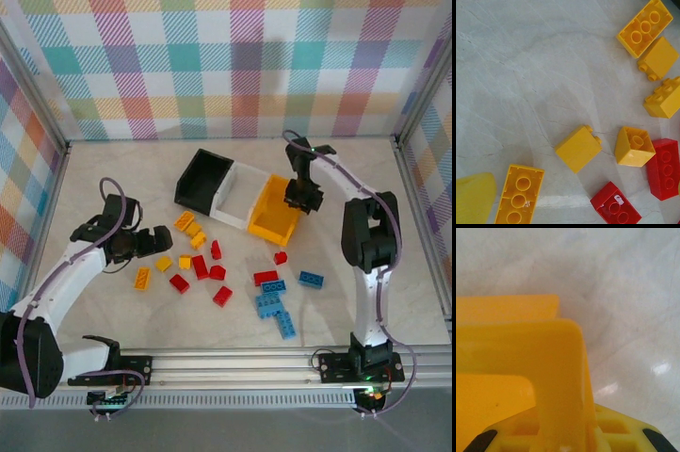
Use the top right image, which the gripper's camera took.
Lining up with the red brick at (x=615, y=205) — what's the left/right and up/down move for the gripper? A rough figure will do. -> 3 centimeters right and 10 centimeters down.
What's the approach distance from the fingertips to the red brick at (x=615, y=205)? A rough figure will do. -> 6 centimeters.
